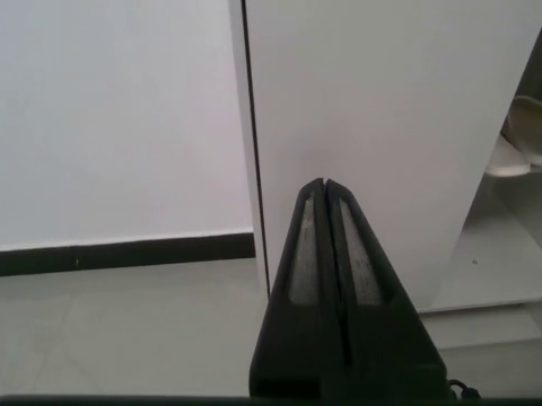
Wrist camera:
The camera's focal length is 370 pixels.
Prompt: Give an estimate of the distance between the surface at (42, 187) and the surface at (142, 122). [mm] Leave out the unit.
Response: 231

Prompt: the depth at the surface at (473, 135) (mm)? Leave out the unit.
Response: 331

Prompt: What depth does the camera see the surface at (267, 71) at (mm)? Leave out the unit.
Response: 277

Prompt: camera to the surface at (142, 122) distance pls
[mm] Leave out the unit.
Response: 598

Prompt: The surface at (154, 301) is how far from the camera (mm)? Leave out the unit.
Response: 726

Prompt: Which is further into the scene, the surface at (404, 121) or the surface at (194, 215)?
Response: surface at (194, 215)

